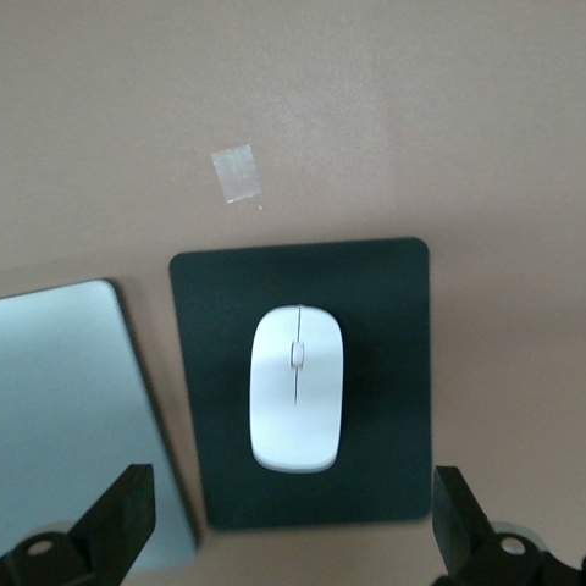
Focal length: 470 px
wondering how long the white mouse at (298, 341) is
4.4 in
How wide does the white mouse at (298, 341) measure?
2.2 in
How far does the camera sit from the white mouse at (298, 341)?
11.5 in
